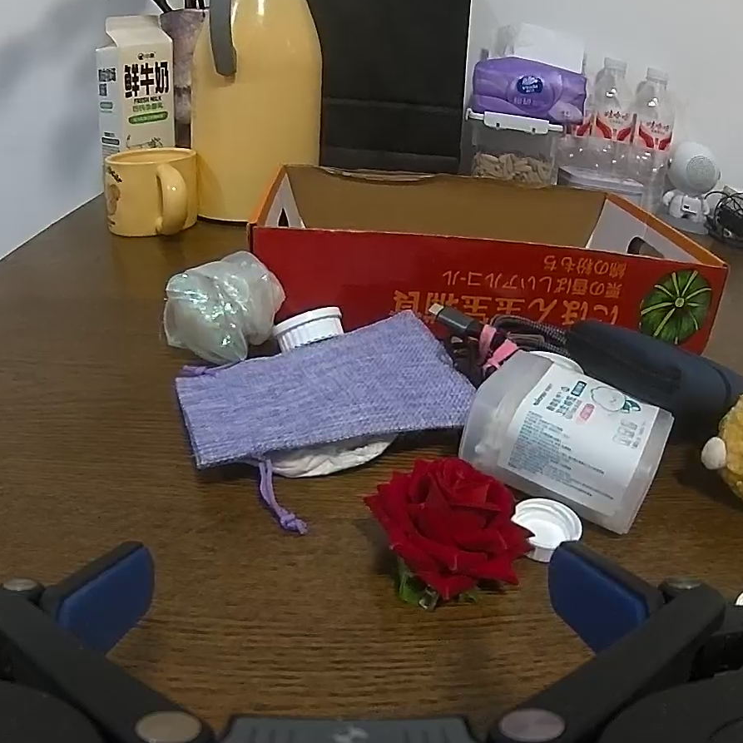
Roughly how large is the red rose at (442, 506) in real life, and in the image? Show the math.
Physical span ≈ 5.1 cm
Opposite edges: (417, 461), (485, 581)
Apparent span = √((485 − 417)² + (581 − 461)²) = 138 px
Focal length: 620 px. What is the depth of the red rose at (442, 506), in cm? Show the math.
Distance from the camera = focal length × physical span ÷ apparent span = 620 × 5.1 ÷ 138 = 22.9 cm
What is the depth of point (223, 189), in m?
0.605
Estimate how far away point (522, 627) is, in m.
0.205
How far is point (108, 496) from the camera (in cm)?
25.5
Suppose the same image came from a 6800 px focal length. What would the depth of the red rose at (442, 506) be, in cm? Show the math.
Distance from the camera = focal length × physical span ÷ apparent span = 6800 × 5.1 ÷ 138 = 251.3 cm
